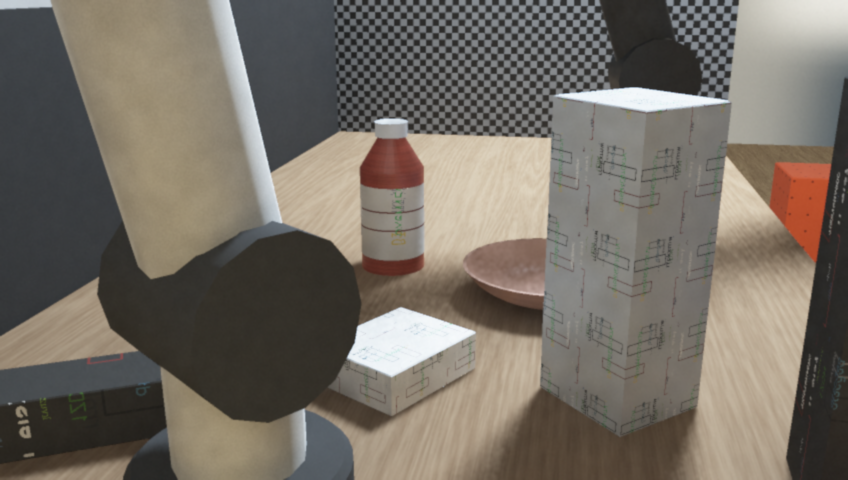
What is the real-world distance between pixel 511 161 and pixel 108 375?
0.839 metres

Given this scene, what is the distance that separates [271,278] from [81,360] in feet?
0.752

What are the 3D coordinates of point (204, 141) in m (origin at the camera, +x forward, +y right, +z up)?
(0.313, -0.086, 0.038)

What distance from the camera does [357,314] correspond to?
369mm

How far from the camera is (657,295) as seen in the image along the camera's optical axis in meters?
0.463

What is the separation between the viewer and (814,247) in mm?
2748

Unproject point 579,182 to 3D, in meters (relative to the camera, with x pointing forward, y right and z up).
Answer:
(0.473, 0.091, 0.034)

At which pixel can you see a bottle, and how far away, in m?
[392, 203], 0.725 m

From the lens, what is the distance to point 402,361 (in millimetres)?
512

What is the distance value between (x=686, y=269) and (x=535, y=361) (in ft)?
0.480

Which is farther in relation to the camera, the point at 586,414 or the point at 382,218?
the point at 382,218

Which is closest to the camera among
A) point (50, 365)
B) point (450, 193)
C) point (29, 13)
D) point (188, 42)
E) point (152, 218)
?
point (188, 42)

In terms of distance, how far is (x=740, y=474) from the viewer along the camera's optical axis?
44.3 cm

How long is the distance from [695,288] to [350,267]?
0.229m

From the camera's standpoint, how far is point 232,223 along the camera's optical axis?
0.329 metres

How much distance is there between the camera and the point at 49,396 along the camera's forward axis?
45.3 centimetres

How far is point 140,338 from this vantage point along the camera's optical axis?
1.164 feet
